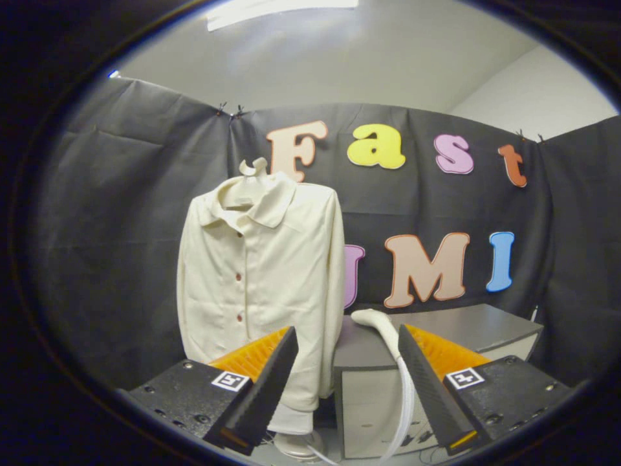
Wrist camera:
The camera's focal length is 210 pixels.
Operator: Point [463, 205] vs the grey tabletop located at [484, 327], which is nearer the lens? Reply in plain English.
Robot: Between point [463, 205] and the grey tabletop located at [484, 327], the one that comes first in depth is the grey tabletop located at [484, 327].
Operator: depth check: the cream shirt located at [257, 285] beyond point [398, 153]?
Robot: no
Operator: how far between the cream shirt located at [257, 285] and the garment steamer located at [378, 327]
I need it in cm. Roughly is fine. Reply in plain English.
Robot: The vector from the cream shirt located at [257, 285] to the garment steamer located at [378, 327] has a length of 30 cm.
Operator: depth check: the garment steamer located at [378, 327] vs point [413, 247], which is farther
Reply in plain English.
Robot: In terms of distance to the camera, between the garment steamer located at [378, 327] and point [413, 247] the larger belongs to point [413, 247].
